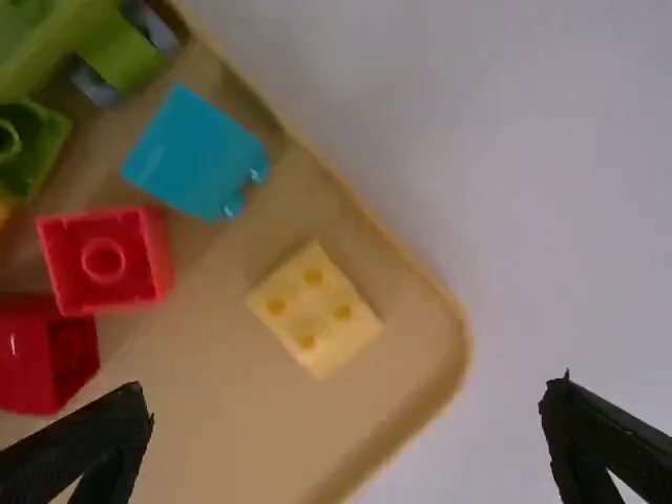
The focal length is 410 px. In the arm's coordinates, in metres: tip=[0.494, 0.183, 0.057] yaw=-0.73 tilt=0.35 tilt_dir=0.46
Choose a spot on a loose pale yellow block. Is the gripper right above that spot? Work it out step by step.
Loose pale yellow block: pixel (315, 310)
Going straight down, the gripper lands at: (325, 331)
Gap right in the image ≈ -0.004 m
Gap up in the image ≈ 0.009 m
Image right, in the arm's axes = (cos(yaw), sin(yaw)) = (cos(-0.73), sin(-0.73)) = (0.745, -0.667)
Image up, in the arm's axes = (-sin(yaw), cos(yaw)) = (0.667, 0.745)
Move = gap right * image right + gap up * image up = -0.004 * (0.745, -0.667) + 0.009 * (0.667, 0.745) = (0.003, 0.009) m
Target = tip + move = (0.494, 0.183) + (0.003, 0.009) = (0.497, 0.192) m
Length of the move = sqrt(0.003^2 + 0.009^2) = 0.009 m
Lined up (within 0.02 m)? 0.009 < 0.02, so yes
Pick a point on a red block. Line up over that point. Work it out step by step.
Red block: pixel (104, 263)
Going straight down, the gripper lands at: (325, 331)
Gap right in the image ≈ -0.074 m
Gap up in the image ≈ 0.028 m
Image right, in the arm's axes = (cos(yaw), sin(yaw)) = (cos(-0.73), sin(-0.73)) = (0.745, -0.667)
Image up, in the arm's axes = (-sin(yaw), cos(yaw)) = (0.667, 0.745)
Move = gap right * image right + gap up * image up = -0.074 * (0.745, -0.667) + 0.028 * (0.667, 0.745) = (-0.036, 0.070) m
Target = tip + move = (0.494, 0.183) + (-0.036, 0.070) = (0.458, 0.253) m
Length of the move = sqrt((-0.036)^2 + 0.070^2) = 0.079 m
Lined up before the move (within 0.02 m)? 0.079 >= 0.02, so no
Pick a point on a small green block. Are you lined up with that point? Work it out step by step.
Small green block: pixel (30, 158)
Going straight down, the gripper lands at: (325, 331)
Gap right in the image ≈ -0.097 m
Gap up in the image ≈ 0.062 m
Image right, in the arm's axes = (cos(yaw), sin(yaw)) = (cos(-0.73), sin(-0.73)) = (0.745, -0.667)
Image up, in the arm's axes = (-sin(yaw), cos(yaw)) = (0.667, 0.745)
Move = gap right * image right + gap up * image up = -0.097 * (0.745, -0.667) + 0.062 * (0.667, 0.745) = (-0.031, 0.111) m
Target = tip + move = (0.494, 0.183) + (-0.031, 0.111) = (0.463, 0.294) m
Length of the move = sqrt((-0.031)^2 + 0.111^2) = 0.115 m
Lined up (within 0.02 m)? 0.115 >= 0.02, so no
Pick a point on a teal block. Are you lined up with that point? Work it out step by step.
Teal block: pixel (194, 153)
Going straight down, the gripper lands at: (325, 331)
Gap right in the image ≈ -0.040 m
Gap up in the image ≈ 0.062 m
Image right, in the arm's axes = (cos(yaw), sin(yaw)) = (cos(-0.73), sin(-0.73)) = (0.745, -0.667)
Image up, in the arm's axes = (-sin(yaw), cos(yaw)) = (0.667, 0.745)
Move = gap right * image right + gap up * image up = -0.040 * (0.745, -0.667) + 0.062 * (0.667, 0.745) = (0.012, 0.073) m
Target = tip + move = (0.494, 0.183) + (0.012, 0.073) = (0.506, 0.256) m
Length of the move = sqrt(0.012^2 + 0.073^2) = 0.074 m
Lined up (within 0.02 m)? 0.074 >= 0.02, so no
